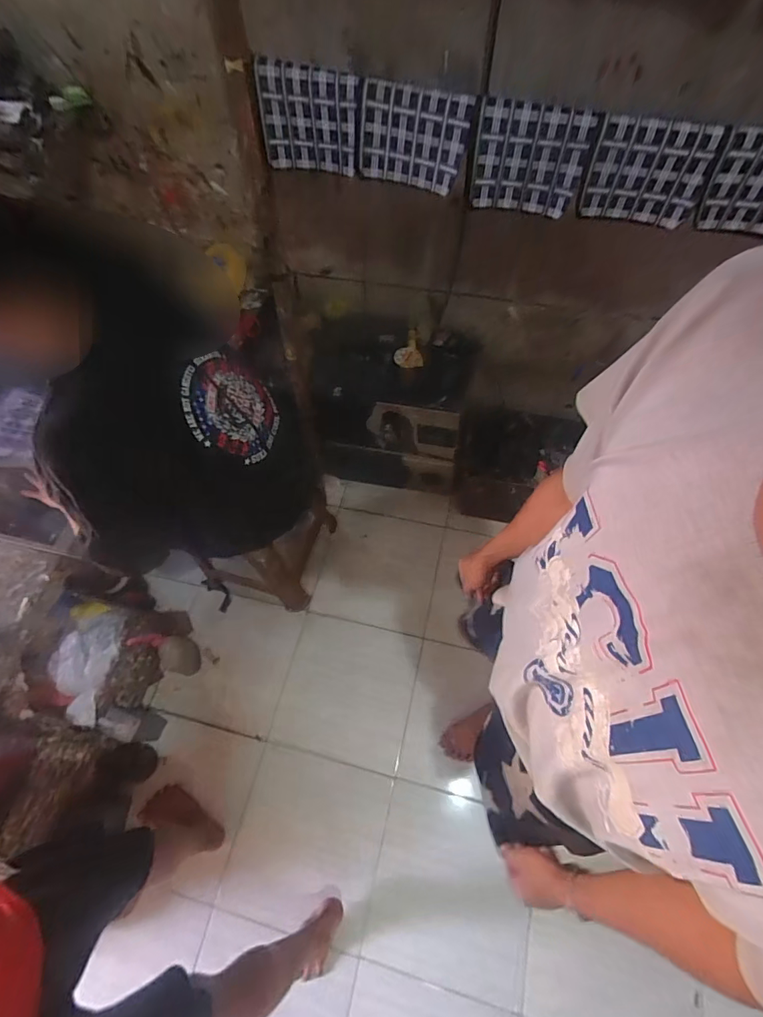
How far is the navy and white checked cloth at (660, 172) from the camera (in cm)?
71.5
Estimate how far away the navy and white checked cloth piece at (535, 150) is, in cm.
73.6
